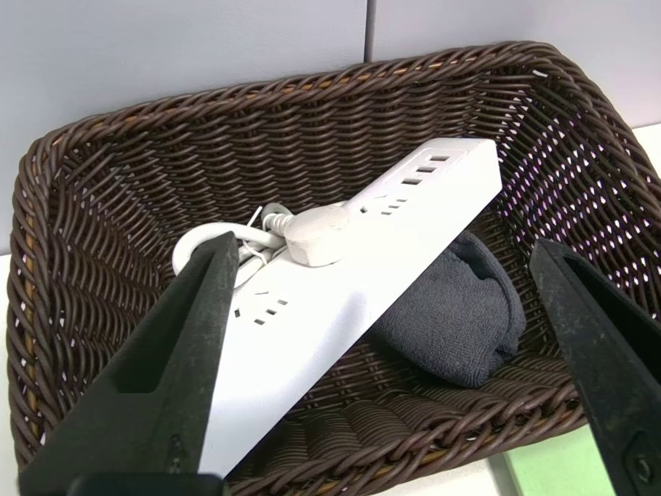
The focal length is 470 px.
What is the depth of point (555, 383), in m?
0.204
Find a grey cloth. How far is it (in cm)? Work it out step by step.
Pixel: (452, 324)
Edge pixels: (418, 366), (505, 274)
Size in the image = √((505 − 418)² + (366 − 274)²) = 127 px
Real size ≈ 6.9 cm
Depth = focal length × real size / size in the image = 470 × 6.9 / 127 = 25.5 cm
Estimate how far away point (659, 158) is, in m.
0.372
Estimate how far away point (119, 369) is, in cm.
7.9
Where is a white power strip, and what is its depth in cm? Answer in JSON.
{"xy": [304, 308], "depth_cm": 18.8}
